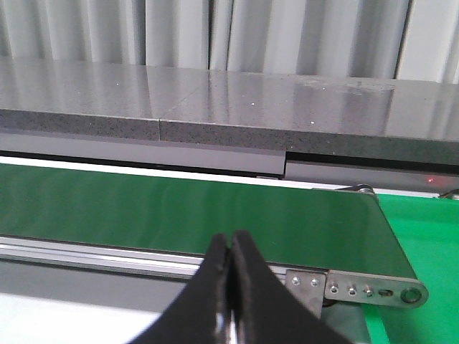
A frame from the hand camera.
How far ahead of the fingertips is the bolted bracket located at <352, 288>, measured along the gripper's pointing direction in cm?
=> 14.7
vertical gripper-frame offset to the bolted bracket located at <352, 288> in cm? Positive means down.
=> 13.3
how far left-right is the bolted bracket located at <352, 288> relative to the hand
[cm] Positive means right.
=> 10.2
